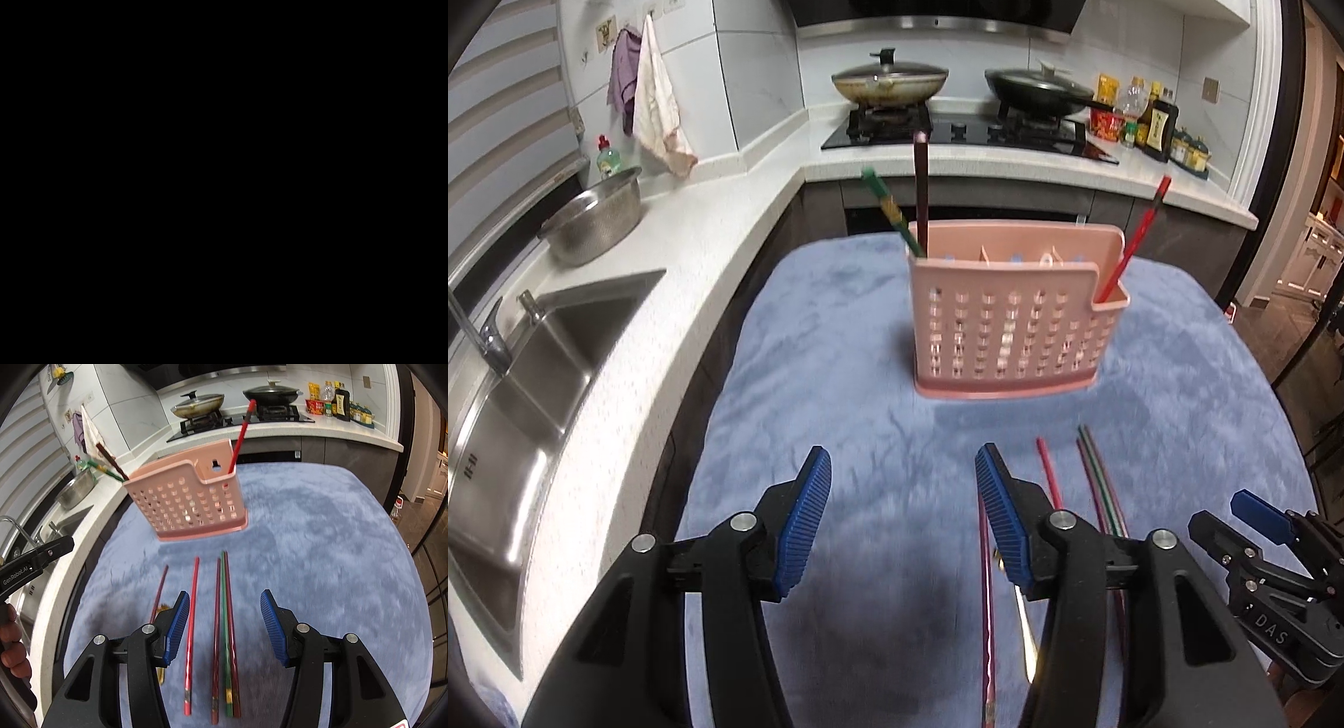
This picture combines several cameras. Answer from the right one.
- d(the green chopstick at [893, 210], the blue cloth at [843, 400]): 19.2 cm
- d(the gold spoon at [1024, 622], the pink perforated utensil caddy at [1003, 324]): 22.4 cm
- d(pixel [678, 508], pixel [629, 380]): 14.0 cm
- d(pixel [917, 479], pixel [983, 542]): 7.3 cm
- d(pixel [663, 172], pixel [951, 386]): 85.0 cm
- shallower of pixel [663, 172] and the pink perforated utensil caddy at [1003, 324]: the pink perforated utensil caddy at [1003, 324]
- the green chopstick at [893, 210] distance from lens: 19.3 cm
- the blue cloth at [843, 400] observed depth: 33.4 cm
